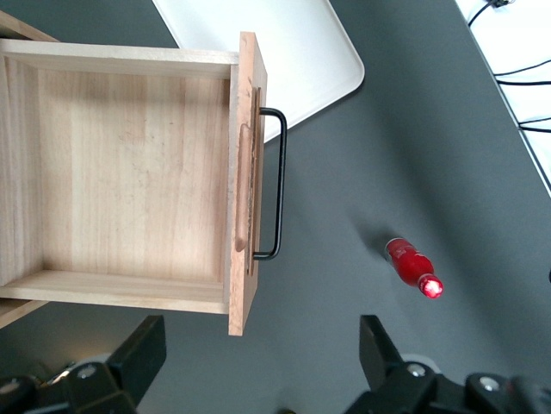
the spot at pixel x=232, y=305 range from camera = 342 mm.
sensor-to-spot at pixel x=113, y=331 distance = 698 mm.
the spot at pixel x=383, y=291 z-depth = 637 mm.
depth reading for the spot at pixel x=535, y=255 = 603 mm.
